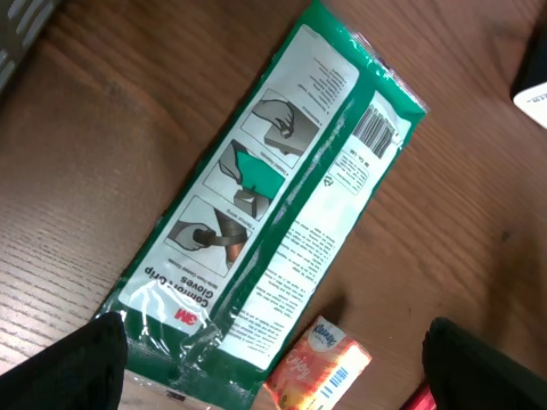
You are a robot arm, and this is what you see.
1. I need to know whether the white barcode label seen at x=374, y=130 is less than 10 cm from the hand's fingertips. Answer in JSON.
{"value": false}
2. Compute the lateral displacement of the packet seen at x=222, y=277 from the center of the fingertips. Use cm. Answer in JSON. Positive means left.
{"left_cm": 3.9}
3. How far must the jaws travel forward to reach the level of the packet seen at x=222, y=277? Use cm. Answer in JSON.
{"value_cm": 14.7}
